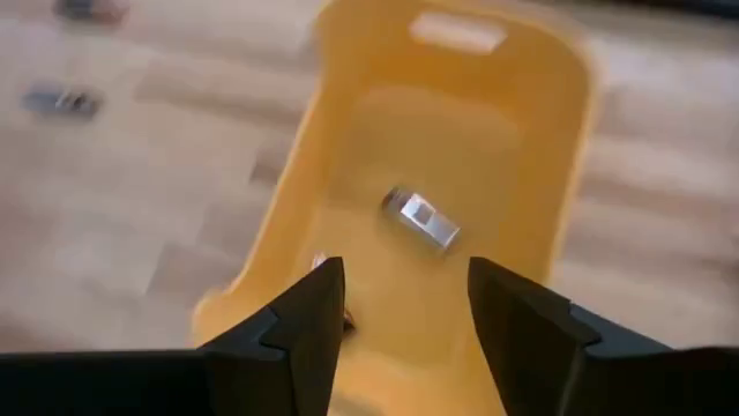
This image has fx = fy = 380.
- distance, fingertips to the silvery battery at [407, 206]: 13.7 cm.
